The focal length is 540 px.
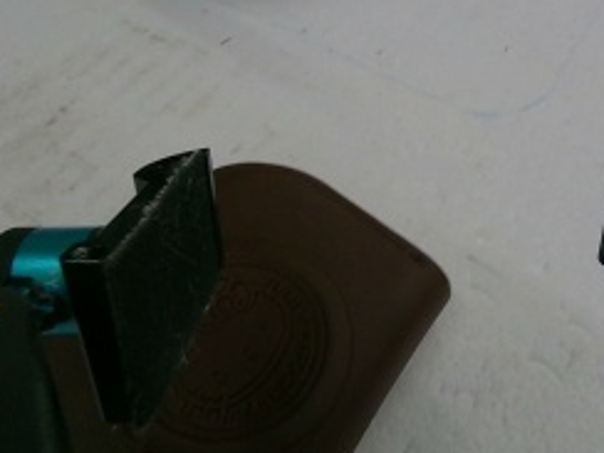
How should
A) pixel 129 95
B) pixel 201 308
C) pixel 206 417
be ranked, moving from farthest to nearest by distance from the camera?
1. pixel 129 95
2. pixel 206 417
3. pixel 201 308

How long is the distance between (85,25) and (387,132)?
14.9 centimetres

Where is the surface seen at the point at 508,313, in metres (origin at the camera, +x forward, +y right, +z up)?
(0.169, 0.067, -0.028)

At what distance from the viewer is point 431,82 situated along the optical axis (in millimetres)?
229

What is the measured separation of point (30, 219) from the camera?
0.634 feet

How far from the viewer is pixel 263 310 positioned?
145 millimetres

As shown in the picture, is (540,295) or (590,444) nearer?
(590,444)

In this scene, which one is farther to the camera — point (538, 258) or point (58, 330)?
point (538, 258)

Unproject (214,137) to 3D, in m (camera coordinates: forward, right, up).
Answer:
(0.212, -0.033, 0.035)

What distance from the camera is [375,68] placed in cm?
23.5

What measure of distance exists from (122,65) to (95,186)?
0.218ft

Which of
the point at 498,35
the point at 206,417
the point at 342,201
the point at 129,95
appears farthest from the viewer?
the point at 498,35

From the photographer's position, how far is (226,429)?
0.426 ft

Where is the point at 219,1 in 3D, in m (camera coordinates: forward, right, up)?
(0.265, -0.039, 0.110)

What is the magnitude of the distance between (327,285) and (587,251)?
99 mm

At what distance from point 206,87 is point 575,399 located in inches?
7.07

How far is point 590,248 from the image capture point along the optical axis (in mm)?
180

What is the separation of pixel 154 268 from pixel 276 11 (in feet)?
0.669

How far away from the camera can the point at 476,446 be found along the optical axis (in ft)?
0.483

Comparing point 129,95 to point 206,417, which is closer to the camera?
point 206,417

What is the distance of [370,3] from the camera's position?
0.861 feet

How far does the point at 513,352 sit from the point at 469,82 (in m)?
0.123

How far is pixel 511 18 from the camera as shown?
0.255m
